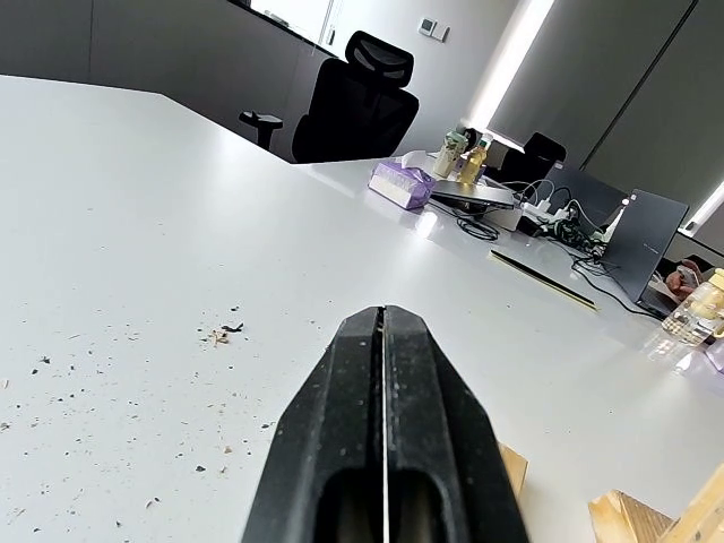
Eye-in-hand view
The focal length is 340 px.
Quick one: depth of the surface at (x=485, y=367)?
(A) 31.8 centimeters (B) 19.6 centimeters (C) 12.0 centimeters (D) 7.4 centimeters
A
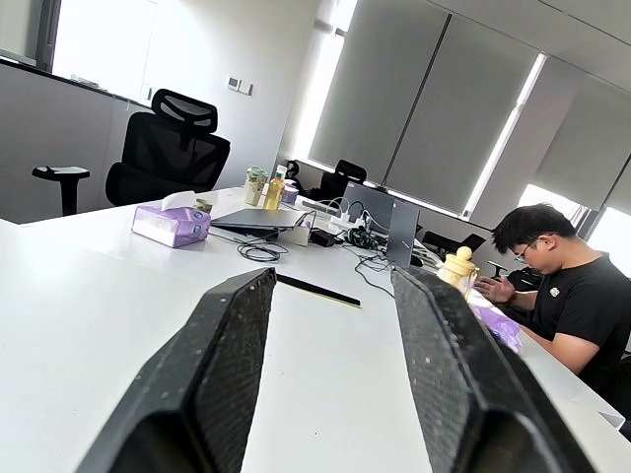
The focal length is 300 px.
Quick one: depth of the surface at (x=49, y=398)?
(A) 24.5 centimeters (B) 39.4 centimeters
A
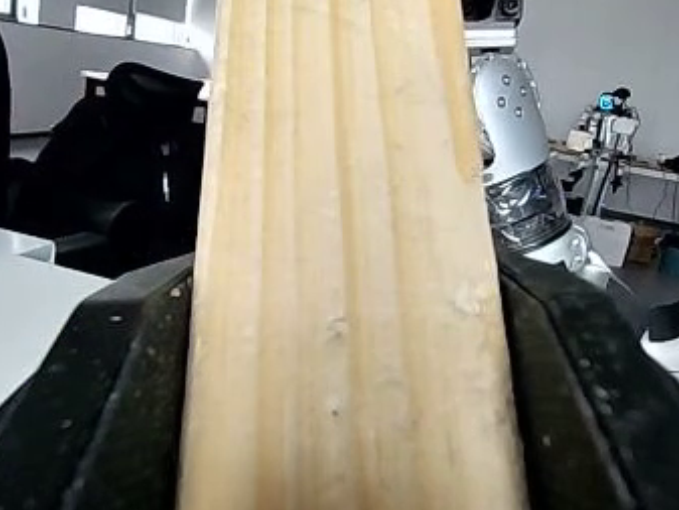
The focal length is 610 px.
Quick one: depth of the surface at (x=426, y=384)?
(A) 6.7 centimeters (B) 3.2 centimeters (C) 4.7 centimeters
A
